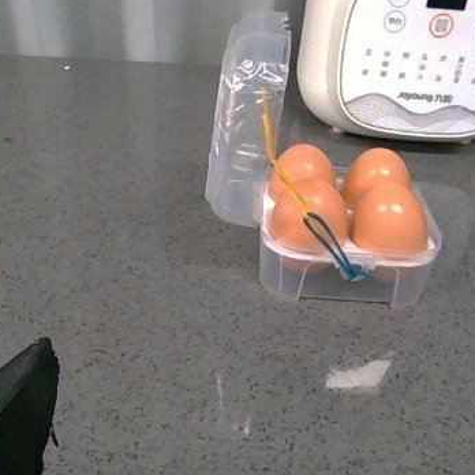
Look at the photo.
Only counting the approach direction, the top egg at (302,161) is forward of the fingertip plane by 22.7 centimeters.
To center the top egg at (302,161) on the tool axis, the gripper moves 3.4 centimeters right and 5.0 centimeters down.
